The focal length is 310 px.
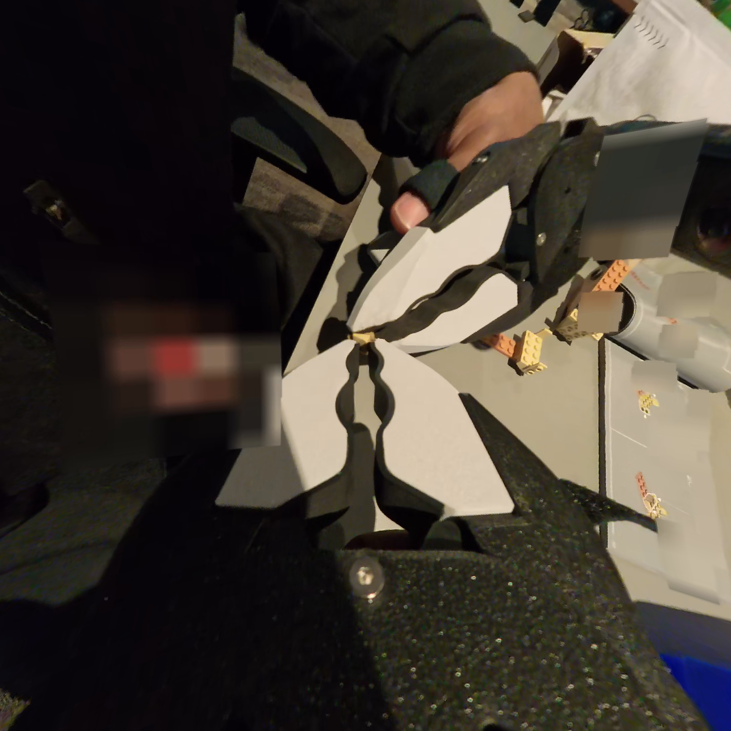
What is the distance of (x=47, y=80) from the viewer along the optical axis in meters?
0.099

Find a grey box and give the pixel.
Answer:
(680, 340)

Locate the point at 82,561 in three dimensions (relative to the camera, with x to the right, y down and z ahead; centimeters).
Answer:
(-17.4, 12.0, 18.8)

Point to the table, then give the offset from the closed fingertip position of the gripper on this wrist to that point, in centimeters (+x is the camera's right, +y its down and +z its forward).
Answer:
(534, 415), offset (13.1, 4.8, 9.3)

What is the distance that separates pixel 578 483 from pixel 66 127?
340 millimetres

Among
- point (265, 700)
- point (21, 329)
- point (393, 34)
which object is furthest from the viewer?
point (393, 34)

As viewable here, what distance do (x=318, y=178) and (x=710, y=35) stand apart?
36.4cm

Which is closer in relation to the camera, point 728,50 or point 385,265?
point 385,265

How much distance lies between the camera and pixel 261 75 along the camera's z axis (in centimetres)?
143.1

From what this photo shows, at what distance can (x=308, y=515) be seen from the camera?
68mm

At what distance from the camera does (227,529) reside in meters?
0.060

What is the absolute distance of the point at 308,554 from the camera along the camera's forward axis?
0.172 ft

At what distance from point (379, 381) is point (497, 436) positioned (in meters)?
0.039

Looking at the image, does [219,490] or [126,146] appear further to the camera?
[126,146]

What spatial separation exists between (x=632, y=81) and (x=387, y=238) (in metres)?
0.352

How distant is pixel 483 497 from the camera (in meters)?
0.066

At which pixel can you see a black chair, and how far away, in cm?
[300,150], 34.4 cm

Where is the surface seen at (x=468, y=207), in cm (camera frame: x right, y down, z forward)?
(4.4, -6.8, 13.2)

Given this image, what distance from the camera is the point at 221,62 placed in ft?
0.513

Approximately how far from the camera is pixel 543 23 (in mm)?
1322
